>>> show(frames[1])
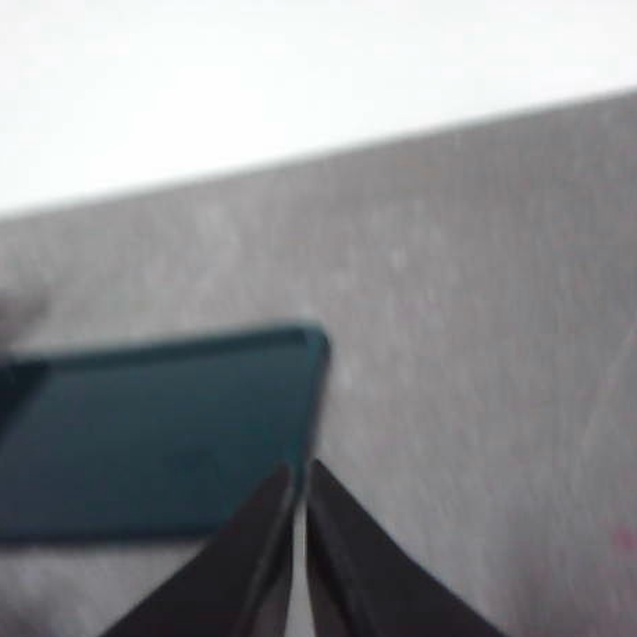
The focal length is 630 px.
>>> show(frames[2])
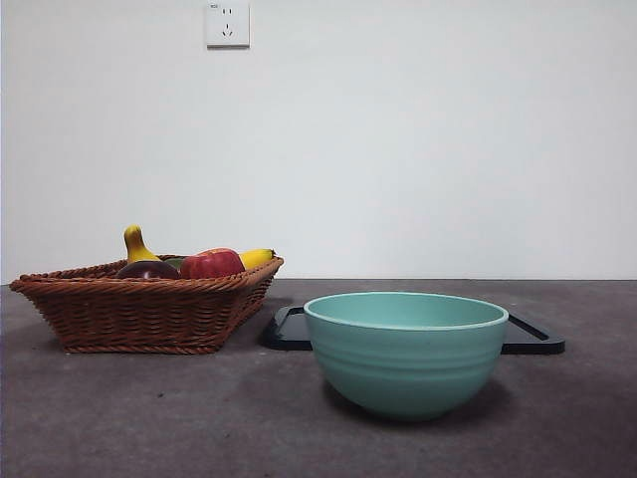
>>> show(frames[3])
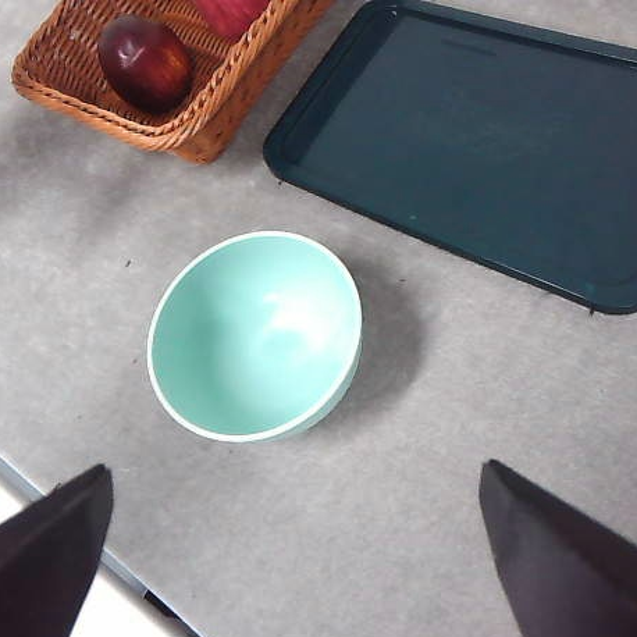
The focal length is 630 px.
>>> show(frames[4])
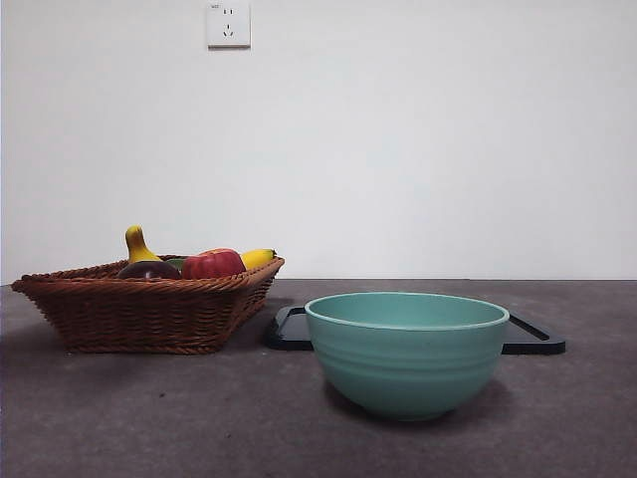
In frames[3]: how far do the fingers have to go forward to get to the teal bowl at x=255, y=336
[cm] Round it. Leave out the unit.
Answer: 26
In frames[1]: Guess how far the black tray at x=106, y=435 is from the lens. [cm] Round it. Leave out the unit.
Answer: 37
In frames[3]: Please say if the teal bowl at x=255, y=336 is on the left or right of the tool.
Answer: left
